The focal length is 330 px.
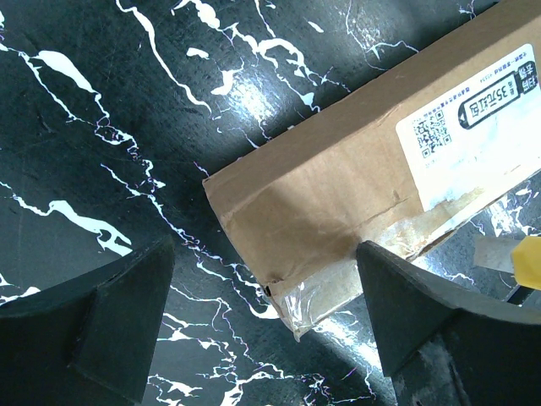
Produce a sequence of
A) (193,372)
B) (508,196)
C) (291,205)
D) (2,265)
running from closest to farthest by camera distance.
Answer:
(291,205) < (2,265) < (193,372) < (508,196)

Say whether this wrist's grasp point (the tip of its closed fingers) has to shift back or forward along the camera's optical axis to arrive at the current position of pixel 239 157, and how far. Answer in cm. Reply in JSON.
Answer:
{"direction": "forward", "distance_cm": 4.6}

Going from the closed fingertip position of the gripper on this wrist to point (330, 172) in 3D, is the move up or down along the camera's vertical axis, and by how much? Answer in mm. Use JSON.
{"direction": "up", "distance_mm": 34}

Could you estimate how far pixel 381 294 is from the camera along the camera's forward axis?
4.73 inches

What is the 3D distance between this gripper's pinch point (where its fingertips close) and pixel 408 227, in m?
0.068

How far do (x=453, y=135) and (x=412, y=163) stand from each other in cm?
2.4

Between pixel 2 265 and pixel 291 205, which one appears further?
pixel 2 265

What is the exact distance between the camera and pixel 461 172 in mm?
156

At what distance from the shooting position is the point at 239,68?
0.182 m

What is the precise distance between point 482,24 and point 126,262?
220 mm

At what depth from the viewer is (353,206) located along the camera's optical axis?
14.6cm

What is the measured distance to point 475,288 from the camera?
0.286 metres

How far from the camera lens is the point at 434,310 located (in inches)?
3.26

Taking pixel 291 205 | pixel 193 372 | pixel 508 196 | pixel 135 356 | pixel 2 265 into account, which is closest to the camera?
pixel 135 356

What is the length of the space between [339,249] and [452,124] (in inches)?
3.02

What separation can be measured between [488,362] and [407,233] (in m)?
0.098

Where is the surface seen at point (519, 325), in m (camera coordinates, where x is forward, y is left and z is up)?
(0.056, -0.043, -0.020)

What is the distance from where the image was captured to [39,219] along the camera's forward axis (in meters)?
0.173

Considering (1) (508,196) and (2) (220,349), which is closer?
(2) (220,349)

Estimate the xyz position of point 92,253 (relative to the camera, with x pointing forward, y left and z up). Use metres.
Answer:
(0.186, 0.102, -0.027)

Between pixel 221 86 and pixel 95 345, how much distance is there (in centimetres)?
14.3

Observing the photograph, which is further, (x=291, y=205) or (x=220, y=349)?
(x=220, y=349)

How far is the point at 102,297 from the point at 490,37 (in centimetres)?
19.6

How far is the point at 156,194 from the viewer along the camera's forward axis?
0.614 feet

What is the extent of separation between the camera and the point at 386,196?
149 millimetres

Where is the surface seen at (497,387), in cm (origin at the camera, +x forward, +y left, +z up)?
(6.3, -4.4, -3.5)

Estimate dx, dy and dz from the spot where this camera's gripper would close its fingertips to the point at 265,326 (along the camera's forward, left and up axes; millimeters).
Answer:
(83, 3, -65)
